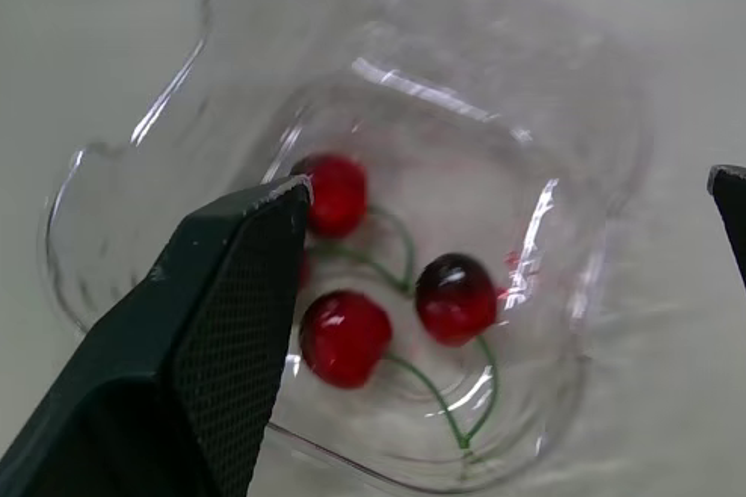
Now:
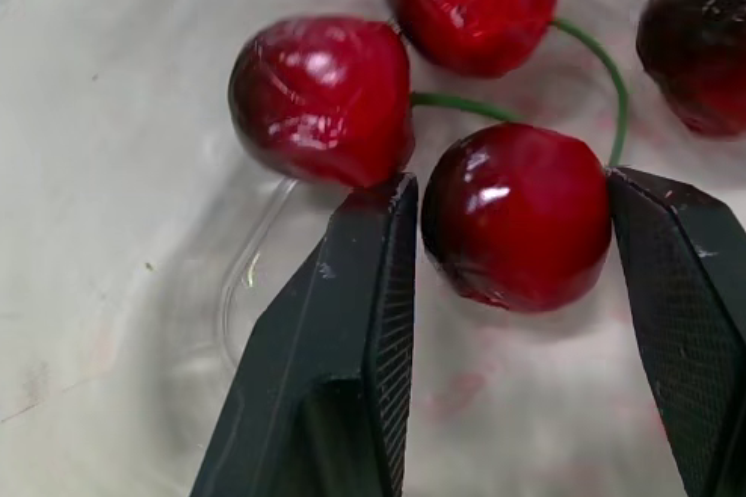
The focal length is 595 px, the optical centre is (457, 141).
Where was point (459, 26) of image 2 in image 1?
moved
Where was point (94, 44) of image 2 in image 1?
[155, 119]
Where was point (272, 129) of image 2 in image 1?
moved
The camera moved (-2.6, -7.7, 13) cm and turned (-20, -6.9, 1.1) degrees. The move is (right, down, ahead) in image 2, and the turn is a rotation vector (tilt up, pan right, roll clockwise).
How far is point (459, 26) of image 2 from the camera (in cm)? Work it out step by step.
Same point in image 1: it moved, so can't triangulate
Depth by eye ≈ 9.8 cm
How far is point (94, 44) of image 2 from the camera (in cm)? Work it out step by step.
Same point in image 1: (155, 119)
Lens distortion: small
Without the rotation = (155, 119) rotated by (20, 6.9, -1.1) degrees = (220, -88)
Disparity in y = -88 - 44 = -132 px
Pixels from centre = -88 - 141 = -229 px
Depth = (focal length × move down - pixels from centre × move ahead) / disparity = (595 × (-7.7) - (-229) × 13) / (-132) = (-4581.5 - (-2977)) / (-132) = -1604.5 / (-132) = 12.2 cm
